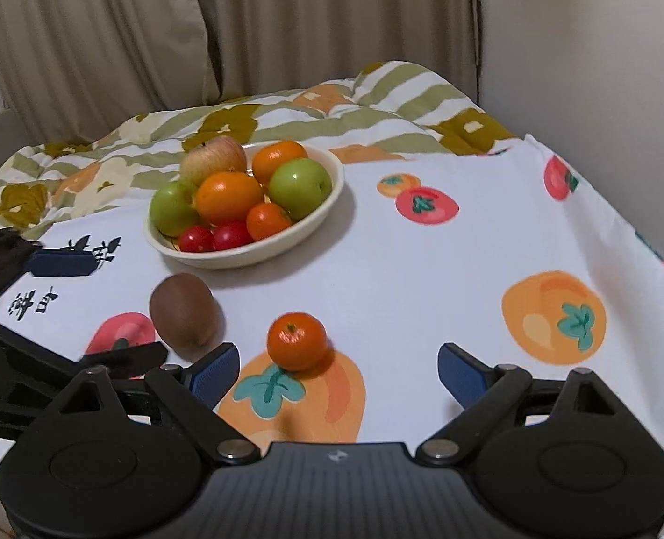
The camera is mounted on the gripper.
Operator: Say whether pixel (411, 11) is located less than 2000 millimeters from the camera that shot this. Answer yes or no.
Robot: Yes.
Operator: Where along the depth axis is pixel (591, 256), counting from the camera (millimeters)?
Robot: 230 millimeters.
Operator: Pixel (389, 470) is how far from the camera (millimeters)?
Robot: 51 millimeters.
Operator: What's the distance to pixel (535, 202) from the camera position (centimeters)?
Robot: 30.5 centimeters.
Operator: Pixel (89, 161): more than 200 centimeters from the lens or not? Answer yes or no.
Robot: No.
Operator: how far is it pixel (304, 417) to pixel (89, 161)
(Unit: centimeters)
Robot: 137.8 centimeters.
